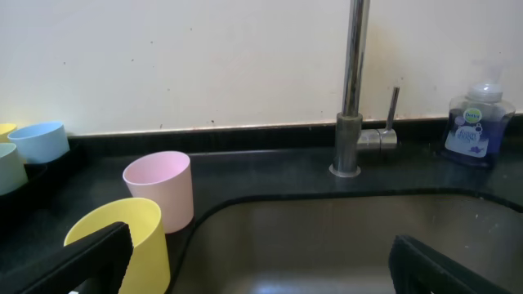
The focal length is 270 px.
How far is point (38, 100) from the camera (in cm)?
51.7
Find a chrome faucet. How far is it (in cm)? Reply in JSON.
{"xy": [352, 90], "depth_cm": 36.4}
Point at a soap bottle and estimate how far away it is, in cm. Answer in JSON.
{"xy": [480, 122], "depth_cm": 35.7}
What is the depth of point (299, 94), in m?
0.50
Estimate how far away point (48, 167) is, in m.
0.43
